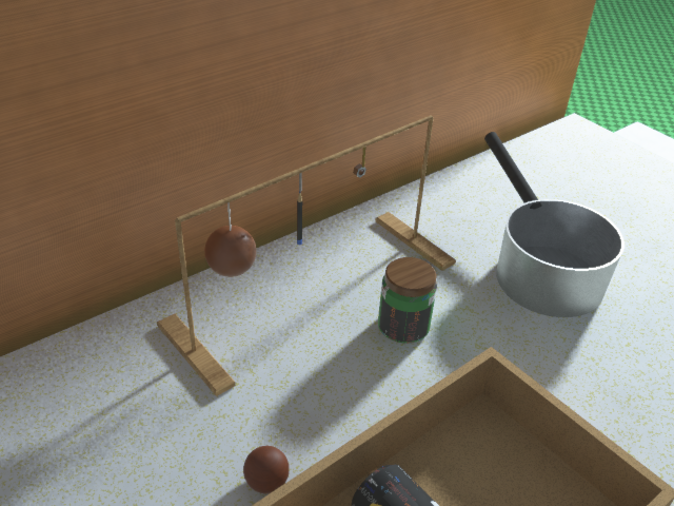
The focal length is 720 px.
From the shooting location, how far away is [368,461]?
837 mm

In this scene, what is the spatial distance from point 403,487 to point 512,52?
2.967ft

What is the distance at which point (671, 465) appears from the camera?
88.7 centimetres

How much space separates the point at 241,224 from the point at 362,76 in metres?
0.306

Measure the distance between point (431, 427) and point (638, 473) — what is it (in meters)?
0.239

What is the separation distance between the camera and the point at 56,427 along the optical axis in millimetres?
889

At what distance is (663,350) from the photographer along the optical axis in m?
1.035

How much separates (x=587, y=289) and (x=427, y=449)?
35.0 centimetres

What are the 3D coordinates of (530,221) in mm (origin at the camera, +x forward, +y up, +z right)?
(1164, 50, 309)

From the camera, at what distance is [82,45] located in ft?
2.762

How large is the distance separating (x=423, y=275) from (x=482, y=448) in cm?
23.5

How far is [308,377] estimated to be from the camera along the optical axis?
96.8 cm

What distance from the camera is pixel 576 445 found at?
2.797 ft

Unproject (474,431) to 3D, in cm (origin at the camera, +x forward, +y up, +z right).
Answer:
(90.9, -22.4, 17.2)

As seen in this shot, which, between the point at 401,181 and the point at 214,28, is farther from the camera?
the point at 401,181

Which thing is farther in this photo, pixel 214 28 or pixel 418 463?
pixel 214 28

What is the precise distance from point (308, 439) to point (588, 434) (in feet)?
1.079

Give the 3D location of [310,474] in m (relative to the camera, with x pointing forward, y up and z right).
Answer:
(0.768, -0.237, -0.029)

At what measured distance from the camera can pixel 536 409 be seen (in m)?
0.884

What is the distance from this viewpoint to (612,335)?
1.053m

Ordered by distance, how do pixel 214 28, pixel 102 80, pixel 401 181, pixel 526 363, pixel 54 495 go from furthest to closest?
pixel 401 181
pixel 526 363
pixel 214 28
pixel 102 80
pixel 54 495

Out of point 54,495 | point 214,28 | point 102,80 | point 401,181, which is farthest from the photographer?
point 401,181

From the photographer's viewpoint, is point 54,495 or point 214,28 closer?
point 54,495
